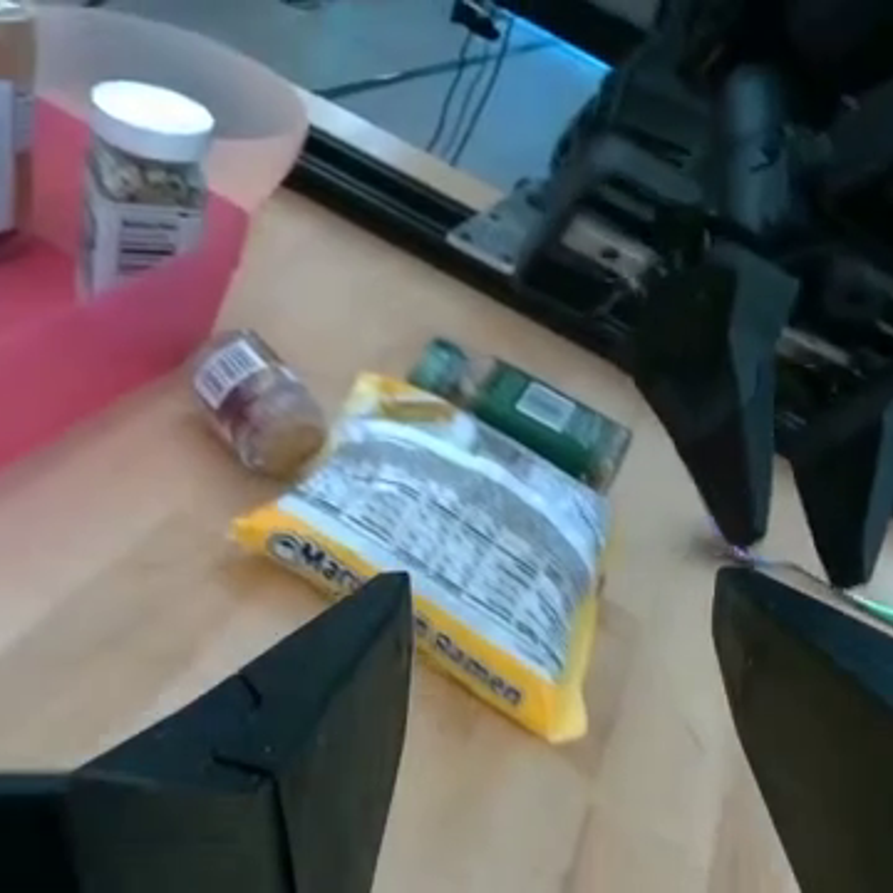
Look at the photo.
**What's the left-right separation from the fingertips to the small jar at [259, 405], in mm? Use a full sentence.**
The left/right gap between the gripper fingers and the small jar at [259, 405] measures 101 mm to the left.

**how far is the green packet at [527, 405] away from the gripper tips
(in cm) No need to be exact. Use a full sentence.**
The green packet at [527, 405] lies roughly 27 cm from the fingertips.

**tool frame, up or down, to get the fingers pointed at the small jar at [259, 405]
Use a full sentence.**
To aim directly at the small jar at [259, 405], the end effector must shift, in its own frame, down.

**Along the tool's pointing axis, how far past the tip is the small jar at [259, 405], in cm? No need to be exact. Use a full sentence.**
In the gripper's forward direction, the gap from the tips to the small jar at [259, 405] measures 21 cm.

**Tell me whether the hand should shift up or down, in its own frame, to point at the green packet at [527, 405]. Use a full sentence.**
In the end effector's frame, pointing straight at the green packet at [527, 405] requires the gripper to move down.

